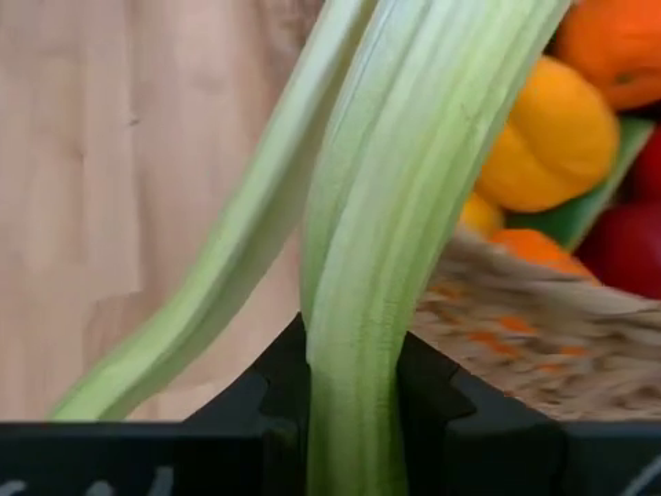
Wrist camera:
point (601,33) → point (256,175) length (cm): 24.5
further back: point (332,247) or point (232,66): point (232,66)
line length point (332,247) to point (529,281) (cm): 7.4
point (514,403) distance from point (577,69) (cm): 26.9
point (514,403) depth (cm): 6.5
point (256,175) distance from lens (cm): 11.2
